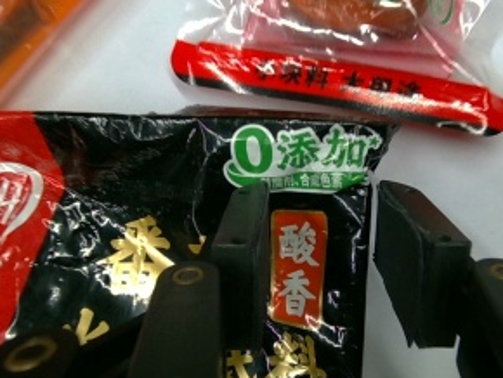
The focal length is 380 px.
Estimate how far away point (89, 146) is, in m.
0.11
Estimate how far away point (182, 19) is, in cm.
14.5
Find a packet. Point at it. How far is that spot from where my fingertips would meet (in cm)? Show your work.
Where the fingertips would meet: pixel (320, 207), depth: about 11.2 cm
Packet: pixel (351, 42), depth: about 12.1 cm
Ahead = object depth - fingertip depth = 12.1 - 11.2 = 0.9 cm
Right of the fingertips: about 1.1 cm
Down from the fingertips: about -5.3 cm
Straight-line distance = sqrt(ahead^2 + right^2 + down^2) = sqrt(0.9^2 + 1.1^2 + (-5.3)^2) = 5.5 cm
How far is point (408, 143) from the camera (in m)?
0.13
